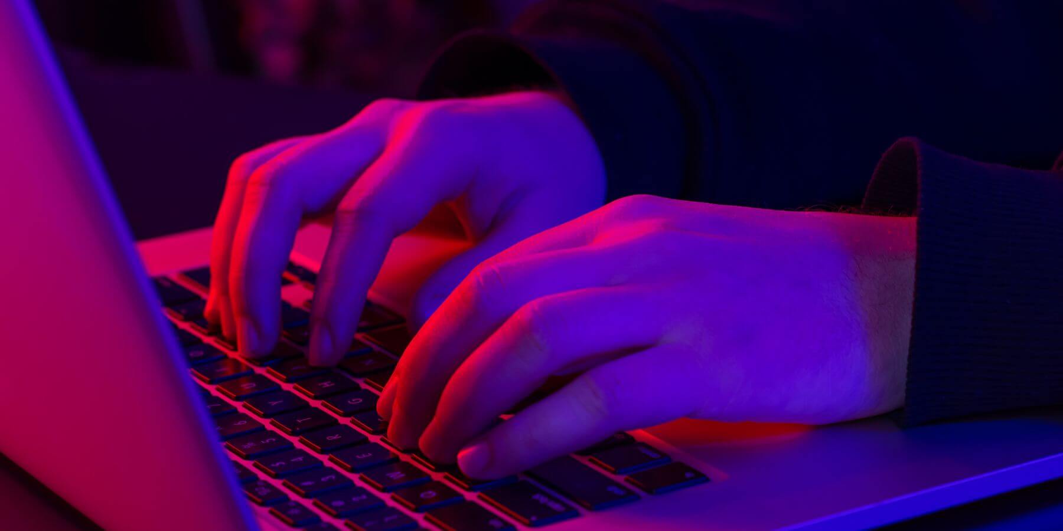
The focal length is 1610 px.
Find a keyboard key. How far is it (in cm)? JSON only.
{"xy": [581, 483], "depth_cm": 40.3}
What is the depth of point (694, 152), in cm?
59.5
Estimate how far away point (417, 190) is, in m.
0.531
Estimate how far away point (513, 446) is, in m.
0.403
